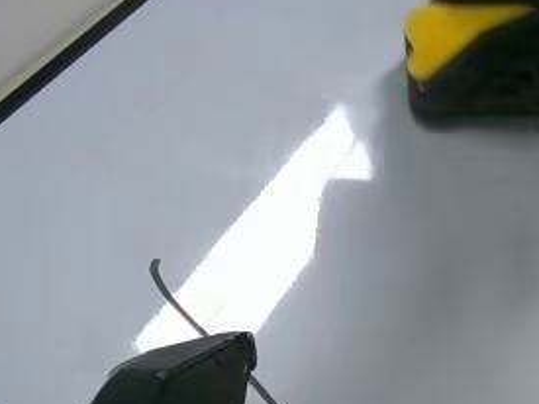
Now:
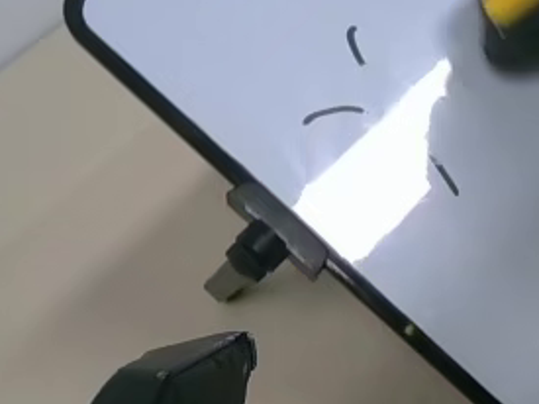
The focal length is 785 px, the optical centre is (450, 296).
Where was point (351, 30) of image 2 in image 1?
[158, 263]
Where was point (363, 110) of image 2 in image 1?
hidden
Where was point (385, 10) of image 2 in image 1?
[193, 236]
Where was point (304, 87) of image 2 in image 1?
[110, 336]
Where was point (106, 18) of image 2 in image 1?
out of view
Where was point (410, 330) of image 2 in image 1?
out of view
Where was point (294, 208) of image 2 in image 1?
out of view
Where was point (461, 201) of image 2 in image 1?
out of view
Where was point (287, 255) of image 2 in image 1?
out of view
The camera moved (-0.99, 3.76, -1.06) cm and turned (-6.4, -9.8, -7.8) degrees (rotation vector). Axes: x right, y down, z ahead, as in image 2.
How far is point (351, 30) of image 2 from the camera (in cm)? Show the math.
Match in image 1: (158, 263)
Lens distortion: small
With the camera's turn undone = (158, 263) rotated by (6.4, 9.8, 7.8) degrees = (313, 149)
Shift in y = 149 − 30 = 119 px
Pixels from centre = 149 − 296 = -147 px
Depth = (focal length × move down − pixels from centre × move ahead) / shift = (785 × 3.76 − (-147) × (-1.06)) / 119 = (2951.6 − 155.82) / 119 = 2795.78 / 119 = 23.5 cm
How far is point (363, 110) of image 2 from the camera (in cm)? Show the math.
Match in image 1: hidden, so can't triangulate
Estimated depth ≈ 22.8 cm
